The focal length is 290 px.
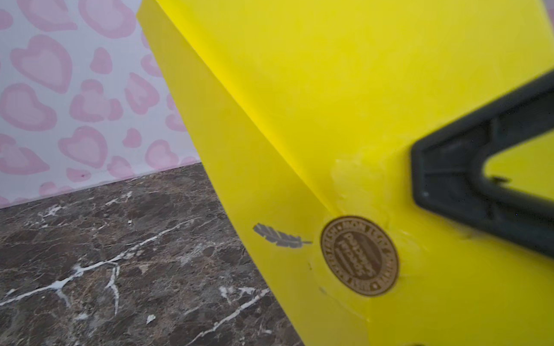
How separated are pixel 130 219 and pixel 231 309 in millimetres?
228

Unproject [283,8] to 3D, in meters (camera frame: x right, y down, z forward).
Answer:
(0.002, -0.043, 0.086)

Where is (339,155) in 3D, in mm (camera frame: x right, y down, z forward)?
(18, -4, 82)

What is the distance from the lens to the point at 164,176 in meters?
0.536

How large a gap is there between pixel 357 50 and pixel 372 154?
25 mm

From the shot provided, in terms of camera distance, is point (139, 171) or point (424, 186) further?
point (139, 171)

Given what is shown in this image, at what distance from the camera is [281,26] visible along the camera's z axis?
87mm

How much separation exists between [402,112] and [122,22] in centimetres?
49.6

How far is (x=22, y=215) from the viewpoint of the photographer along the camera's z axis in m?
0.476

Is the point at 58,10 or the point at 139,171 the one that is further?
the point at 139,171

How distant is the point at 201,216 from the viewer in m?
0.451

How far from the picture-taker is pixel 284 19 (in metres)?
0.087

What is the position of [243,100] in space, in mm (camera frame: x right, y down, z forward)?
(-11, -22, 99)

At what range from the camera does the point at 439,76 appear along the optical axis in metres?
0.066

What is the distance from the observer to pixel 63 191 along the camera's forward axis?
1.754 feet

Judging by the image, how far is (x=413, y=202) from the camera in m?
0.070

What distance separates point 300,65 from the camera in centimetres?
8.6

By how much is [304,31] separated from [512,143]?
0.188ft

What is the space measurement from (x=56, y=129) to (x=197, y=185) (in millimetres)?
236

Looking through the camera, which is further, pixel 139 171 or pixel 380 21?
pixel 139 171

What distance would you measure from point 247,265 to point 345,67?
1.092 ft

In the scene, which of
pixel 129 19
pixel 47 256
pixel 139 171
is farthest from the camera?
pixel 139 171

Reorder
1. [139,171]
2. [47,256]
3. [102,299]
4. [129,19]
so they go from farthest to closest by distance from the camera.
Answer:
[139,171] > [129,19] > [47,256] > [102,299]
